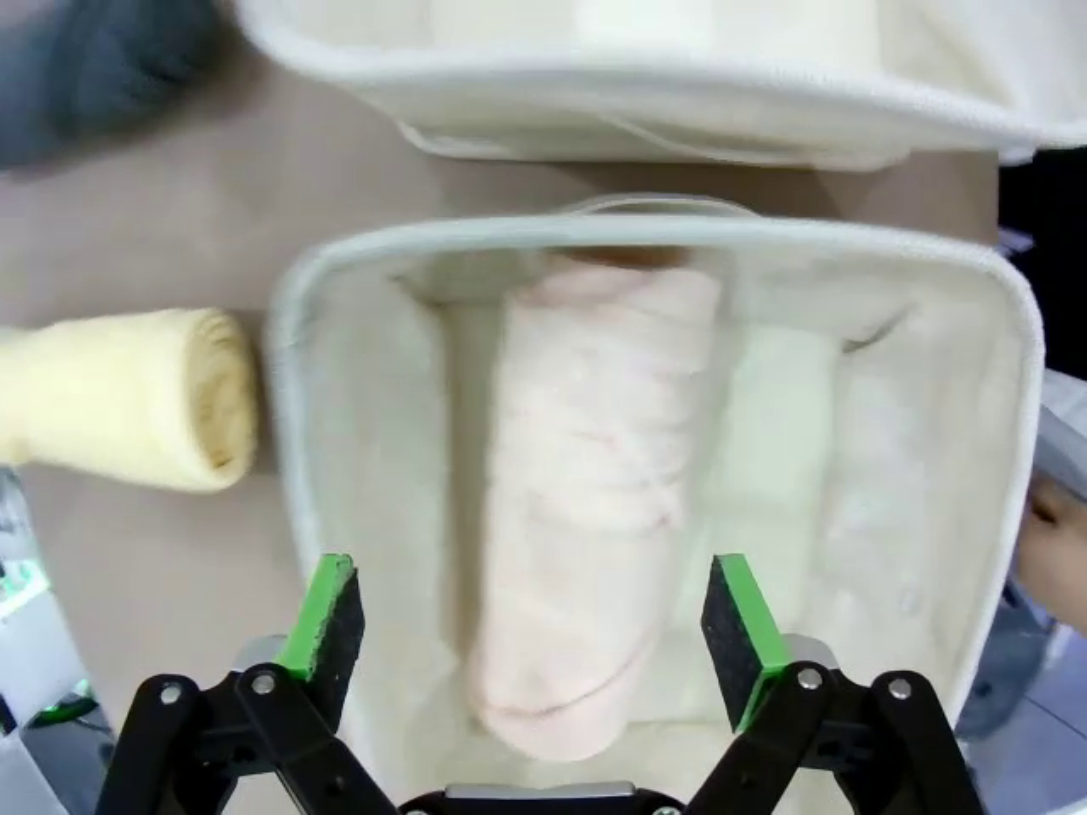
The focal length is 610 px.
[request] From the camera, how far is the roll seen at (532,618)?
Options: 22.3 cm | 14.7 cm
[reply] 22.3 cm
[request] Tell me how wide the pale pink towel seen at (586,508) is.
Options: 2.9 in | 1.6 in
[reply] 2.9 in
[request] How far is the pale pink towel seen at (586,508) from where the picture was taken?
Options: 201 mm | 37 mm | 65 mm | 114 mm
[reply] 201 mm
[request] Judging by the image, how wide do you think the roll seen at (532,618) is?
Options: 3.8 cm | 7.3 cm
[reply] 7.3 cm
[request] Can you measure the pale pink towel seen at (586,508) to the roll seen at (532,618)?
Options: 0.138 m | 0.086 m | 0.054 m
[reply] 0.054 m
